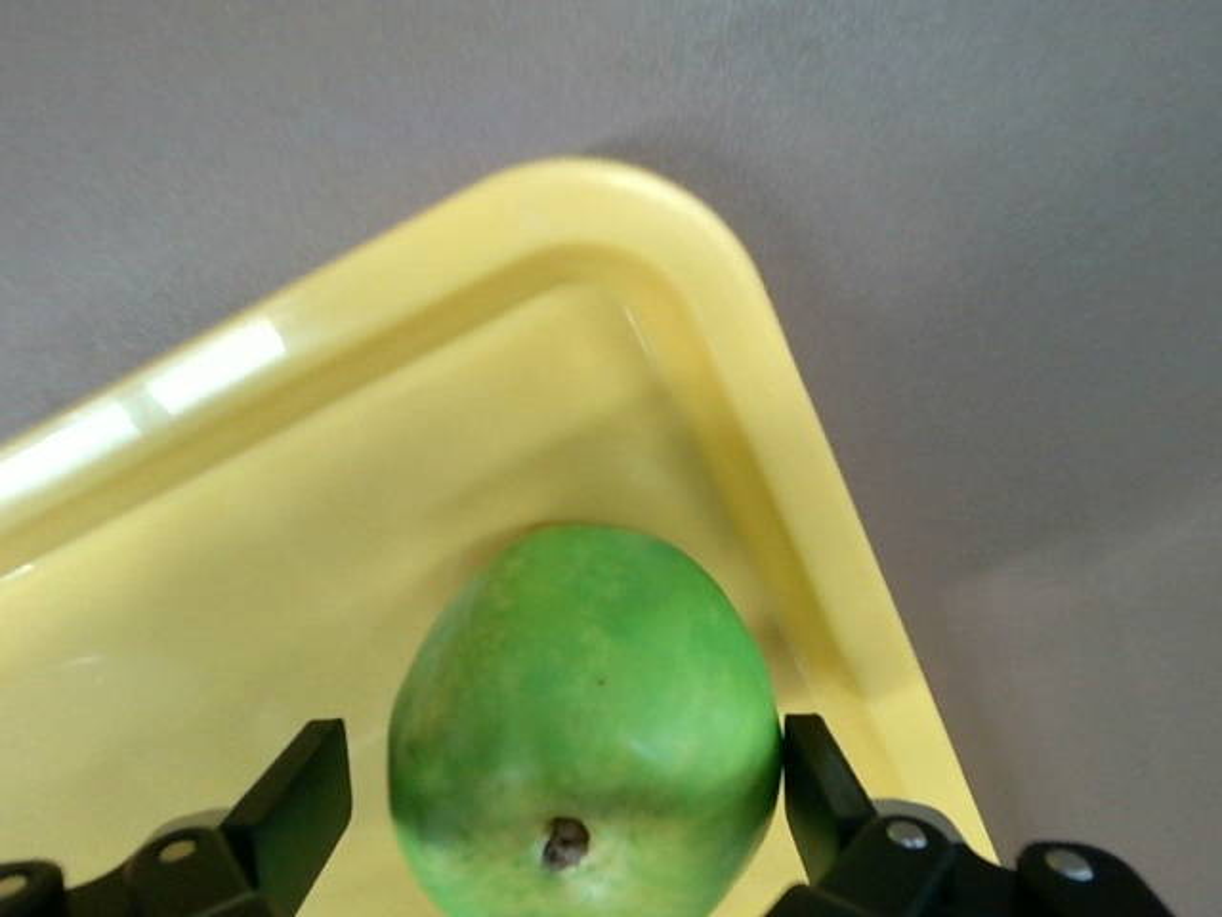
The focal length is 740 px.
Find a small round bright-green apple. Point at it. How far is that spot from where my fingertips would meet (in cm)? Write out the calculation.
Where the fingertips would meet: at (566, 730), depth ≈ 16.4 cm
Small round bright-green apple: at (587, 725), depth ≈ 12.5 cm
Ahead = object depth − fingertip depth = 12.5 − 16.4 = -3.9 cm
Right of the fingertips ≈ 0.6 cm
Down from the fingertips ≈ -1.5 cm
Distance = √(ahead² + right² + down²) = √((-3.9)² + 0.6² + (-1.5)²) = 4.2 cm
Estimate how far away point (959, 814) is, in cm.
17.5
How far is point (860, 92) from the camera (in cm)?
15.1
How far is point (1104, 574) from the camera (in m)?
0.193
